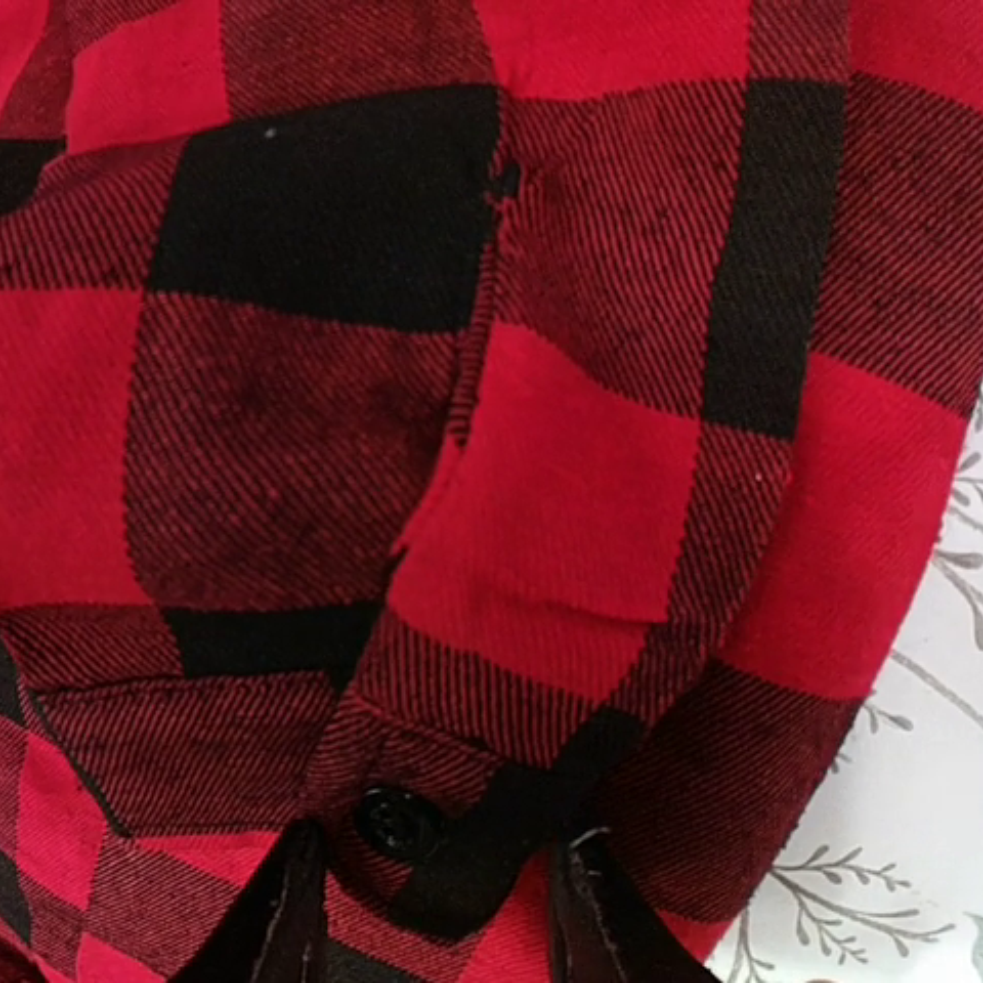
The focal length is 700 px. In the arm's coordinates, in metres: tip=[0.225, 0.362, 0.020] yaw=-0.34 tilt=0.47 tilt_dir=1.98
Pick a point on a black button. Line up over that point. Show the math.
Black button: at (398, 820)
Where the gripper would land: (435, 845)
Gap right in the picture ≈ 0.000 m
Gap up in the picture ≈ 0.012 m
Picture right, in the arm's axes = (cos(yaw), sin(yaw)) = (cos(-0.34), sin(-0.34)) = (0.943, -0.333)
Picture up, in the arm's axes = (-sin(yaw), cos(yaw)) = (0.333, 0.943)
Move = gap right * picture right + gap up * picture up = 0.000 * (0.943, -0.333) + 0.012 * (0.333, 0.943) = (0.004, 0.011) m
Goal = tip + move = (0.225, 0.362) + (0.004, 0.011) = (0.229, 0.373) m
Distance to move = sqrt(0.004^2 + 0.011^2) = 0.012 m
Already lined up (within 0.02 m)? 0.012 < 0.02, so yes
